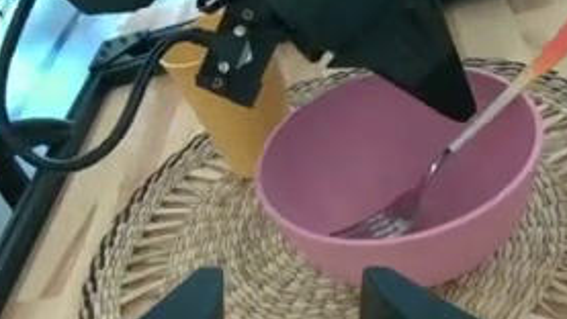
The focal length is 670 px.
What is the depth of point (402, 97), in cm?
40.9
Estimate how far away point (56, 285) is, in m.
0.503
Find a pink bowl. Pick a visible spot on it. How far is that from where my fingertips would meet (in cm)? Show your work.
Where the fingertips would meet: at (297, 301), depth ≈ 11.0 cm
Pink bowl: at (351, 148), depth ≈ 42.5 cm
Forward = object depth - fingertip depth = 42.5 - 11.0 = 31.5 cm
Right of the fingertips ≈ 6.4 cm
Down from the fingertips ≈ -4.3 cm
Total distance = √(forward² + right² + down²) = √(31.5² + 6.4² + (-4.3)²) = 32.4 cm
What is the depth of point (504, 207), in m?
0.310
